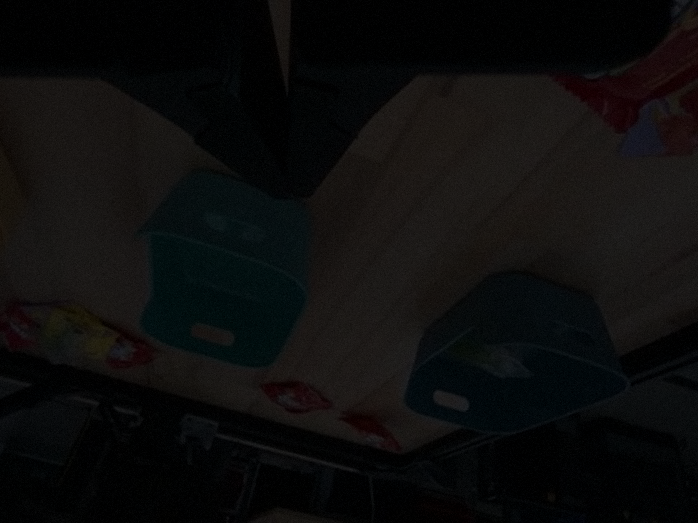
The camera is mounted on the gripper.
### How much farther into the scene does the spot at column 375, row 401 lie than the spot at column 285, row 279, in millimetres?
196mm

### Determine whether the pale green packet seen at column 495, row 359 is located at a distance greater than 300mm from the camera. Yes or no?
Yes

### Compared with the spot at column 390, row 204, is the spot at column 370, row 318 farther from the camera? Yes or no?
Yes

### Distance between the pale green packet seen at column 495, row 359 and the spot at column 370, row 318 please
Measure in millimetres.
106mm

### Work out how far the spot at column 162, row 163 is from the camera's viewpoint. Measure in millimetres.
283mm

